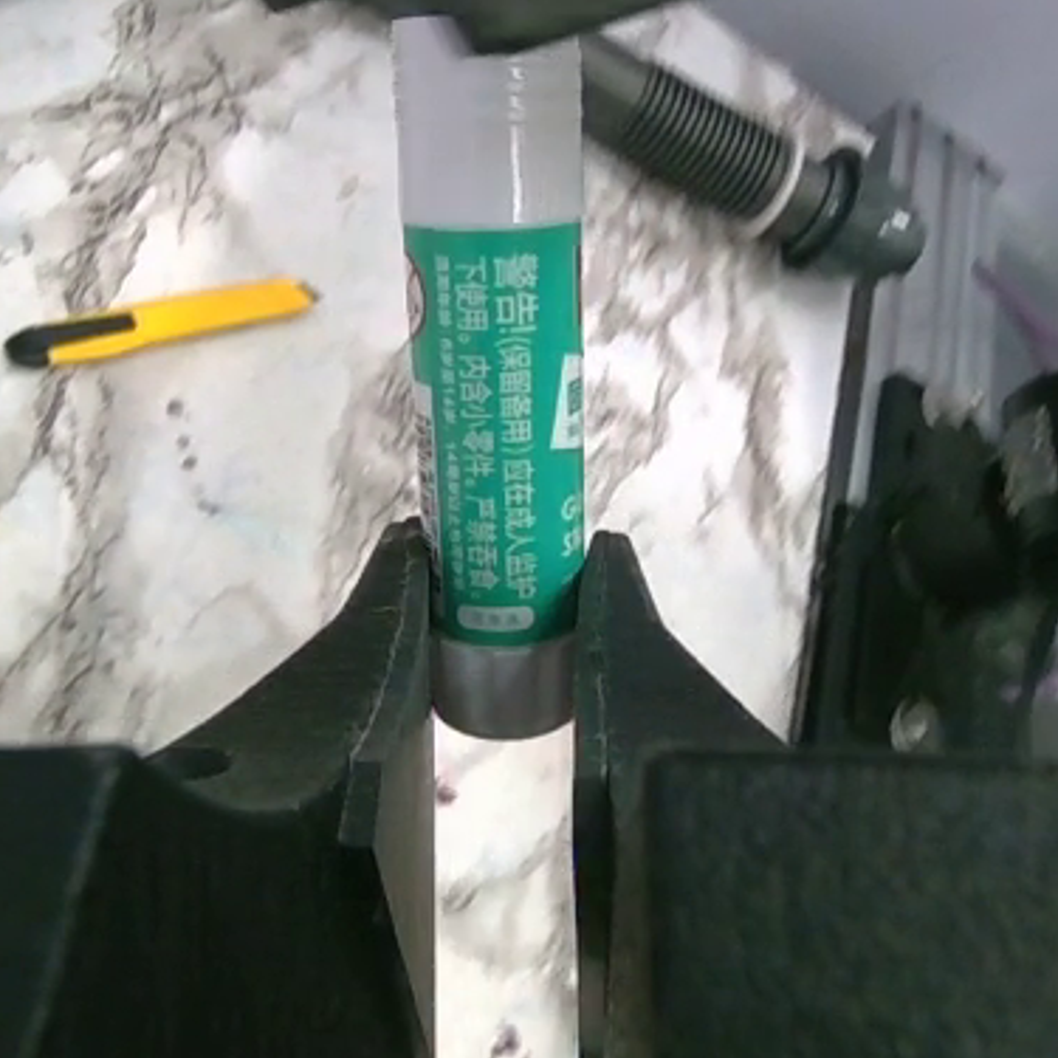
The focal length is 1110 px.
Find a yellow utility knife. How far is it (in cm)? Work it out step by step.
Location: (162, 323)
Opposite edges: (7, 356), (313, 290)
Size in the image = √((313 - 7)² + (356 - 290)²) = 313 px
Real size ≈ 10.6 cm
Depth = focal length × real size / size in the image = 1110 × 10.6 / 313 = 37.6 cm
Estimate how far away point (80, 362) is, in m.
0.358
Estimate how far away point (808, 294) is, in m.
0.579
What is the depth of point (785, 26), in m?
0.661
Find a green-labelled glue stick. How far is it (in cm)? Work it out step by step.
Location: (497, 404)
Opposite edges: (414, 381), (583, 376)
Size in the image = √((583 - 414)² + (381 - 376)²) = 169 px
Real size ≈ 1.8 cm
Depth = focal length × real size / size in the image = 1110 × 1.8 / 169 = 11.8 cm
